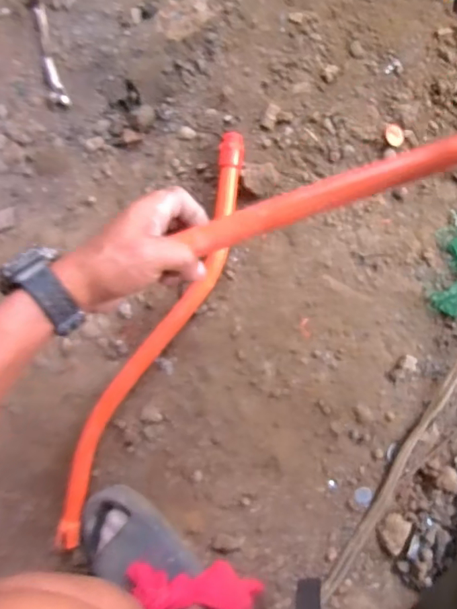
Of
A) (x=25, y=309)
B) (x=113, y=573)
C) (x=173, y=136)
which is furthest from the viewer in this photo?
(x=173, y=136)

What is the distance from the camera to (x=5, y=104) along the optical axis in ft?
2.46

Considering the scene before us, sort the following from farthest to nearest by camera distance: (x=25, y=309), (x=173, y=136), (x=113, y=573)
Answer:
(x=173, y=136) → (x=113, y=573) → (x=25, y=309)

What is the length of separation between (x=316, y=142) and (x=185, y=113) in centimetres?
20.1

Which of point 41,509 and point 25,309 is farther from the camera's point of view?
point 41,509

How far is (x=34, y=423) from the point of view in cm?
73.6

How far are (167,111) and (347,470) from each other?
588 millimetres

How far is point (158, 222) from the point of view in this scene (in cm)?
39.3

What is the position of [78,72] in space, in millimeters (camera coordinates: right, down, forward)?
(-235, -364, 738)

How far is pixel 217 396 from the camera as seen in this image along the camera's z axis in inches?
26.81

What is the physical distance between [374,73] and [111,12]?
0.41 m

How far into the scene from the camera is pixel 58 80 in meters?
0.74

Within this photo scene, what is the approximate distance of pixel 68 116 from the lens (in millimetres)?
740

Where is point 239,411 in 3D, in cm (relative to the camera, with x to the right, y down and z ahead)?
(1.6, 15.3, 67.6)

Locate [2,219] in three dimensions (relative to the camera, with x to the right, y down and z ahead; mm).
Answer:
(-361, -136, 749)

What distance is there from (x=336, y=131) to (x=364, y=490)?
1.678 ft

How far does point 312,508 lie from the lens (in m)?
0.66

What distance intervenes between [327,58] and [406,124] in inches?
5.85

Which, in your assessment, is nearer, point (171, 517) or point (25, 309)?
point (25, 309)

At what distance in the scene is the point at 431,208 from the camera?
2.168ft

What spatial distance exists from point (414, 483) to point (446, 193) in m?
0.41

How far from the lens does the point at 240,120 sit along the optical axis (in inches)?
27.47
